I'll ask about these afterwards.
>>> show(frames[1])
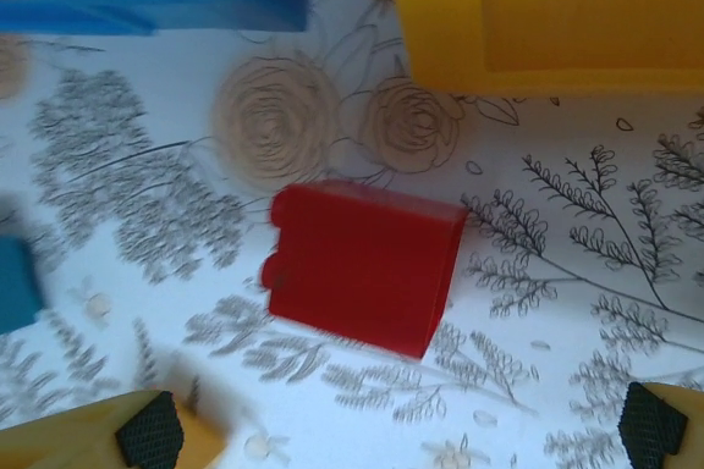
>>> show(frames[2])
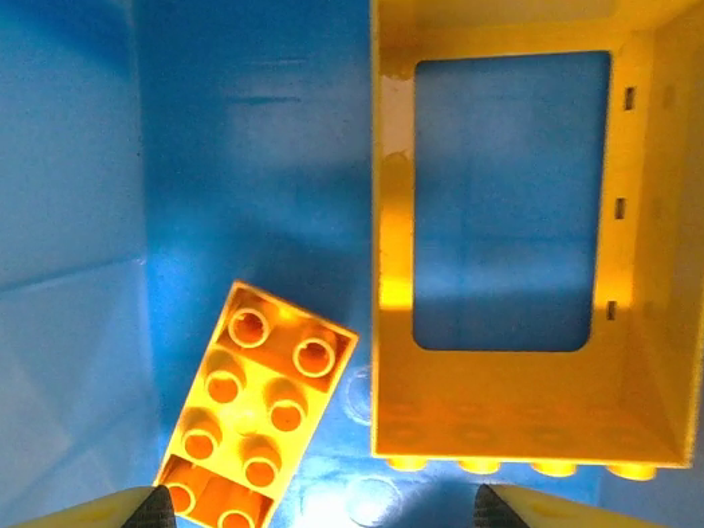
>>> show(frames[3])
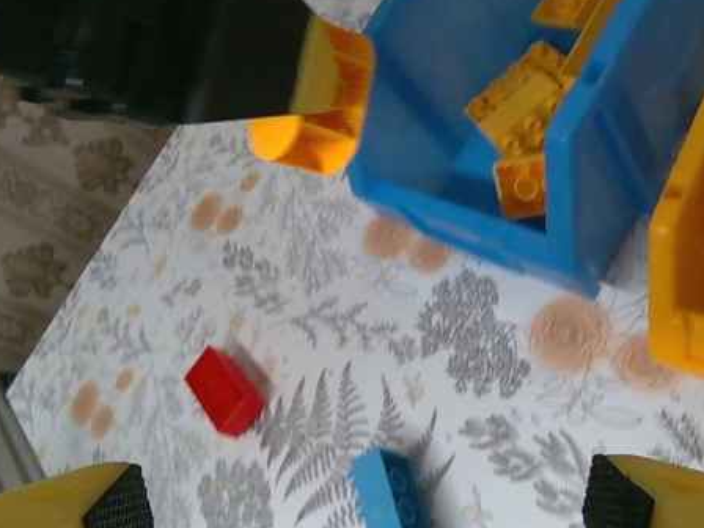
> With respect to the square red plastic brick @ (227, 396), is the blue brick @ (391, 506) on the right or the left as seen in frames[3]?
right
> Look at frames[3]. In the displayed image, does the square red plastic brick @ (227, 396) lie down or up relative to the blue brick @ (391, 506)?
up
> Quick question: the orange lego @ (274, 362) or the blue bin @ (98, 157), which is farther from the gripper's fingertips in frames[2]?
the blue bin
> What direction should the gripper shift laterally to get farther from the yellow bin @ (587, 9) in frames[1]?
left
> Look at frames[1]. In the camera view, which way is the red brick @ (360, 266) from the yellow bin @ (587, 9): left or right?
left
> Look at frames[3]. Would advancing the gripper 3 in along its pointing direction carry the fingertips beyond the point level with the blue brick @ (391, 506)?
no
